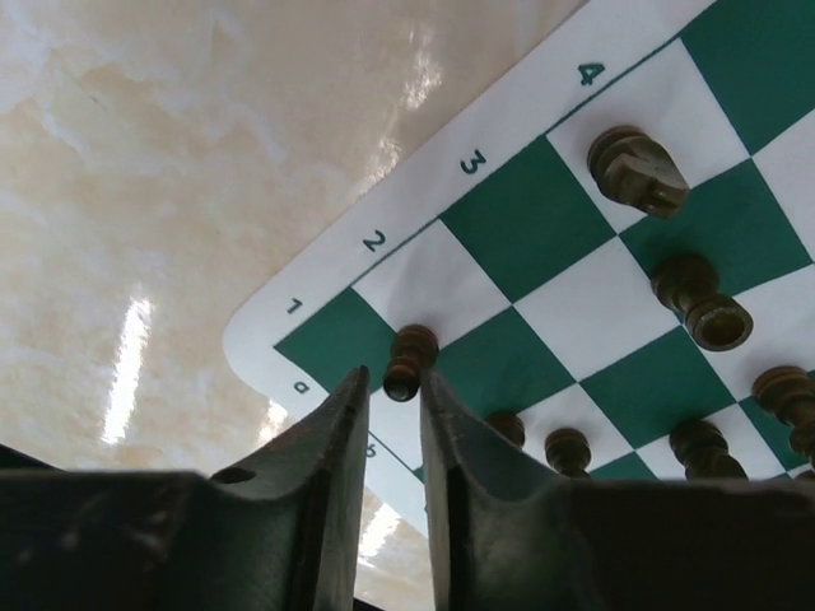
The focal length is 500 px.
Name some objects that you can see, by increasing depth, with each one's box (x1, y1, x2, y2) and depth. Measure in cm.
brown chess pawn: [588, 126, 689, 219], 10.5 cm
brown chess pawn: [652, 255, 754, 351], 13.3 cm
brown chess pawn: [753, 365, 815, 466], 14.9 cm
green white chessboard: [224, 0, 815, 532], 14.9 cm
brown chess pawn: [670, 420, 748, 480], 15.8 cm
brown chess pawn: [383, 325, 438, 402], 15.9 cm
brown chess pawn: [545, 428, 591, 477], 17.2 cm

